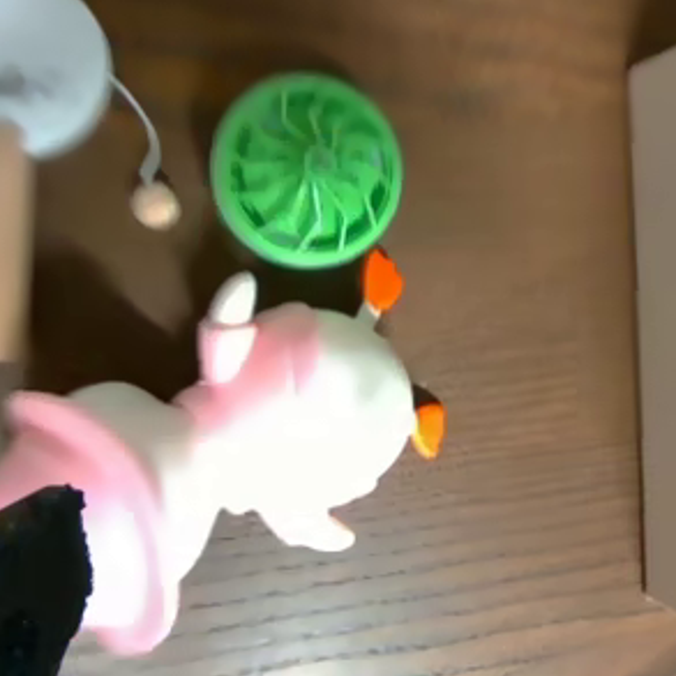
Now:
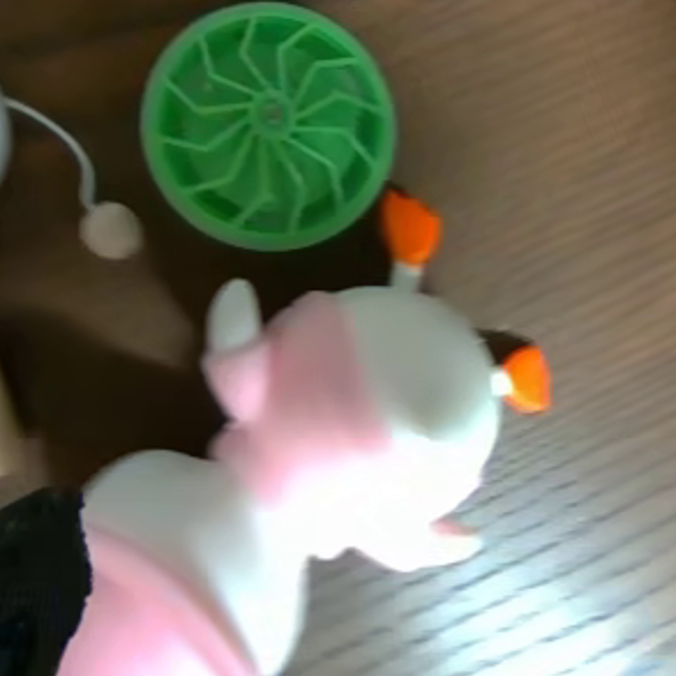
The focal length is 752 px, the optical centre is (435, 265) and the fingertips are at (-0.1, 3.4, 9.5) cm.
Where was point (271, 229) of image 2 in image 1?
[283, 245]
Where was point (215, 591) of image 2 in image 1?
[162, 491]
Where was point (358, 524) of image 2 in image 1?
[272, 487]
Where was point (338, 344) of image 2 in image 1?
[306, 342]
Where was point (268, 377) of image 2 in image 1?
[244, 353]
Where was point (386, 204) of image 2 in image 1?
[370, 257]
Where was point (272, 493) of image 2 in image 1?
[218, 440]
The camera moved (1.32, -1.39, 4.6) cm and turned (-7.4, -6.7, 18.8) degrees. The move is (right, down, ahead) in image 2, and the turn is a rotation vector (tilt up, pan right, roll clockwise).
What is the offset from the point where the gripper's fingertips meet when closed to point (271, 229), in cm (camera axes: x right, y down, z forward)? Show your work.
Match in image 1: (283, 245)
Lens distortion: small
Without the rotation = (283, 245) rotated by (7.4, 6.7, -18.8) degrees = (356, 185)
Shift in x = 356 − 271 = 85 px
Pixels from centre = 356 − 435 = -79 px
Depth = (focal length × move right − pixels from centre × move ahead) / shift = (752 × 1.32 − (-79) × 4.6) / 85 = (992.64 − (-363.4)) / 85 = 1356.04 / 85 = 16.0 cm
Right of the camera = (x − centre x) × depth / focal length = (271 − 435) × 16.0 / 752 = -3.5 cm
Down from the camera = (y − centre y) × depth / focal length = (229 − 265) × 16.0 / 752 = -0.8 cm
From the fingertips = (right, down, depth) − fingertips = (-3.5, -0.8, 16.0) − (-0.1, 3.4, 9.5) = (-3.4, -4.2, 6.5) cm
Would closing now pinch that exact spot? no
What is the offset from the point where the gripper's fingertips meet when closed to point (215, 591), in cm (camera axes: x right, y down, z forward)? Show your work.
Match in image 1: (162, 491)
Lens distortion: small
Without the rotation = (162, 491) rotated by (7.4, 6.7, -18.8) degrees = (330, 442)
Shift in y = 442 − 591 = -149 px
Pixels from centre = 442 − 265 = 177 px
Depth = (focal length × move down − pixels from centre × move ahead) / shift = (752 × (-1.39) − 177 × 4.6) / (-149) = (-1045.28 − 814.2) / (-149) = -1859.48 / (-149) = 12.5 cm
Right of the camera = (x − centre x) × depth / focal length = (215 − 435) × 12.5 / 752 = -3.7 cm
Down from the camera = (y − centre y) × depth / focal length = (591 − 265) × 12.5 / 752 = 5.4 cm
From the fingertips = (right, down, depth) − fingertips = (-3.7, 5.4, 12.5) − (-0.1, 3.4, 9.5) = (-3.6, 2.0, 3.0) cm
Would closing now pinch that exact spot? no
